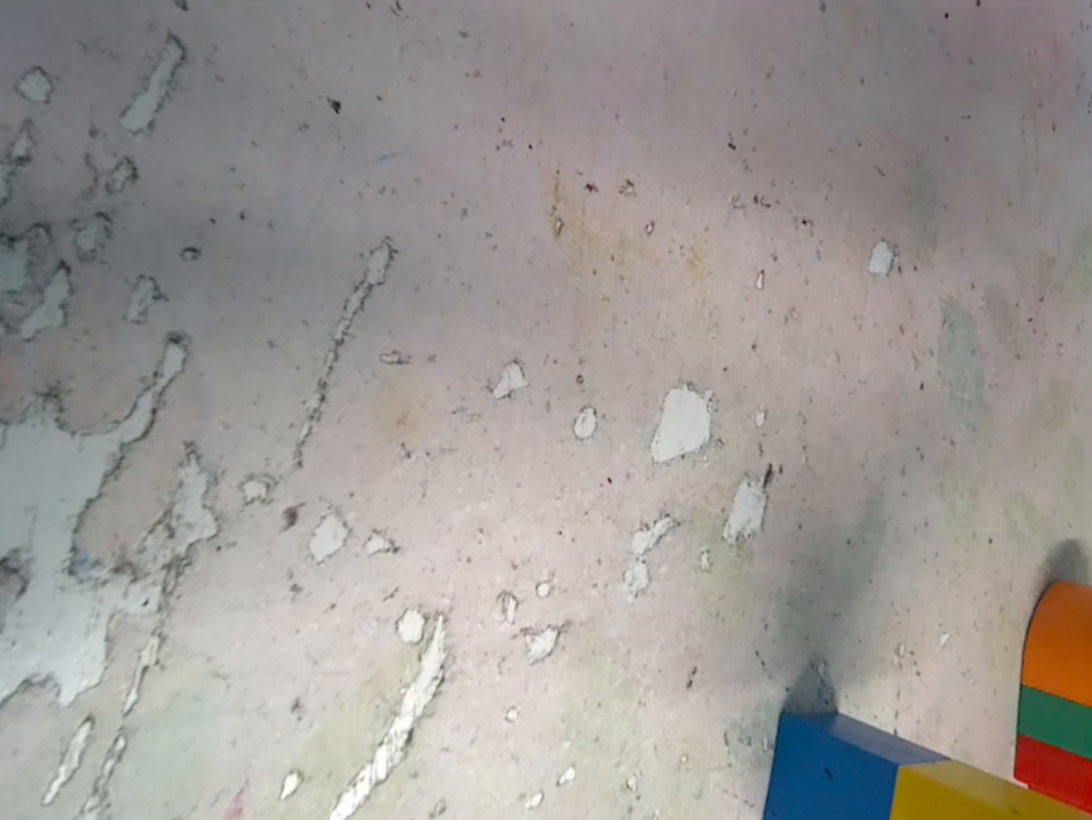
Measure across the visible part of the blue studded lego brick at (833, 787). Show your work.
Physical size ≈ 3.5 cm
Edges: (773, 759), (890, 815)
Apparent size = √((890 - 773)² + (815 - 759)²) = 130 px
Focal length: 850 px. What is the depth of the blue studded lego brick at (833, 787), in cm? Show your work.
Depth = focal length × physical size / apparent size = 850 × 3.5 / 130 = 22.9 cm
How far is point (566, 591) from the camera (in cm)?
19.6
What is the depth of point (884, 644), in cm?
28.6
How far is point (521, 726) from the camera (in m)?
0.190
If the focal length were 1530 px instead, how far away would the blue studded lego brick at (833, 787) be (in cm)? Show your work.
Depth = focal length × physical size / apparent size = 1530 × 3.5 / 130 = 41.2 cm
